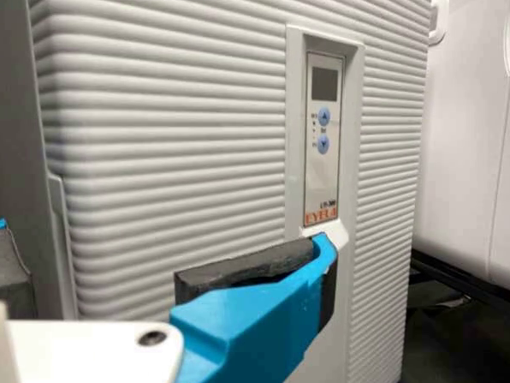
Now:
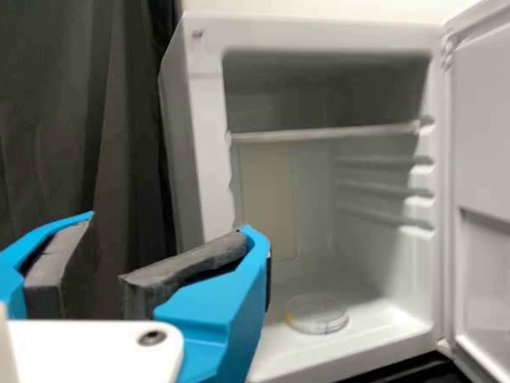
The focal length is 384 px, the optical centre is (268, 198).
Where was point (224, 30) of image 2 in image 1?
out of view
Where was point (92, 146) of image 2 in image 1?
out of view
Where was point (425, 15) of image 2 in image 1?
out of view
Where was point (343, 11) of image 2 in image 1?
out of view
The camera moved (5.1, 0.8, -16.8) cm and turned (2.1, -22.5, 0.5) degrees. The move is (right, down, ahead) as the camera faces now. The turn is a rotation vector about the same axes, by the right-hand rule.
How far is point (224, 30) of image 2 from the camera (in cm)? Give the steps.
In image 1: out of view, so can't triangulate
Depth ≈ 26.3 cm
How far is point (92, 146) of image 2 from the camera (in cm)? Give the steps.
In image 1: out of view, so can't triangulate
Depth ≈ 50.8 cm
